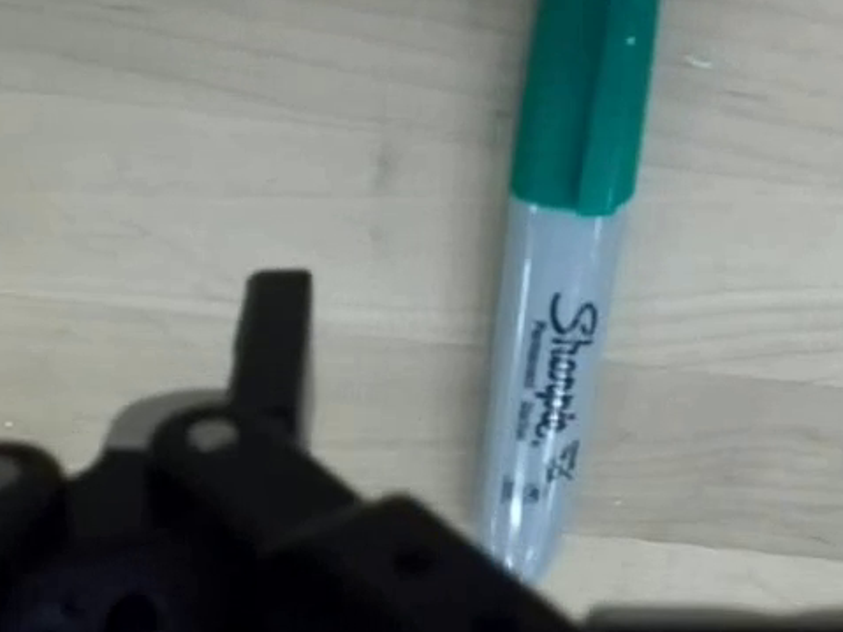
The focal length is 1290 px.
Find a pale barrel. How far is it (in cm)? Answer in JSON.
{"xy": [557, 370], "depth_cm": 24.3}
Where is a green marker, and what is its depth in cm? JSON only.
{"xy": [572, 213], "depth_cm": 22.8}
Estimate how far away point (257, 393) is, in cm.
12.7
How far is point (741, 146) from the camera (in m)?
0.236
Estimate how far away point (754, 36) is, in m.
0.227
